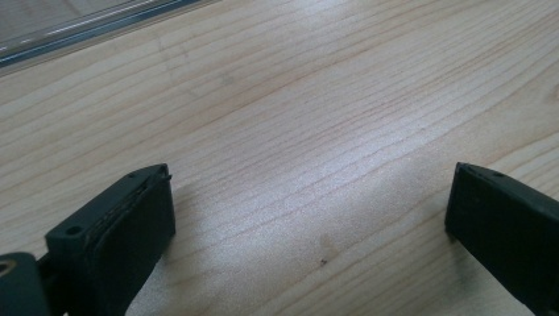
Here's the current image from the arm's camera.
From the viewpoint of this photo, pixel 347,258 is 3.7 inches away.
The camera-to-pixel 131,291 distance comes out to 2.6 inches.
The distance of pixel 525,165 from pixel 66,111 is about 7.1 inches.
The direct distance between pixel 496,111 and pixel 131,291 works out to 5.5 inches.
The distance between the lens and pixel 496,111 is 4.5 inches.
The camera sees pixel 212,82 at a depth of 4.8 inches.
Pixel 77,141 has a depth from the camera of 4.4 inches.
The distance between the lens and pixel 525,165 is 4.1 inches.
